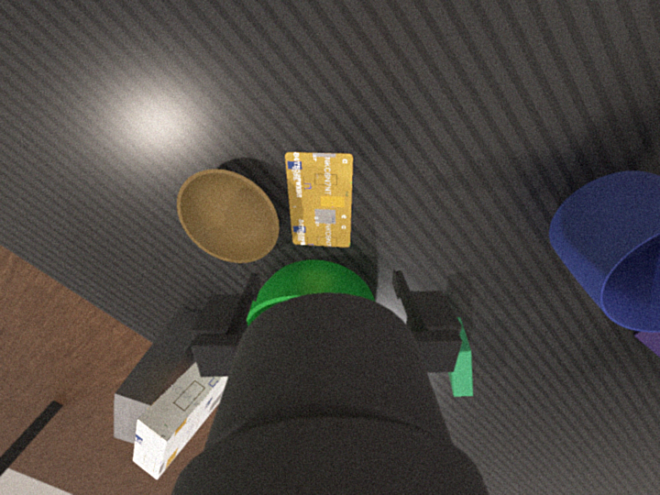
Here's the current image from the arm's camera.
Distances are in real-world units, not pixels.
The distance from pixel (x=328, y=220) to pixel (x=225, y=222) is 10 centimetres.
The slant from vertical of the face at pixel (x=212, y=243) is 37°.
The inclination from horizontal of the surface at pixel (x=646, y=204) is 88°.
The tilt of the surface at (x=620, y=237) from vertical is 1°.
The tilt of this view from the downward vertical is 34°.
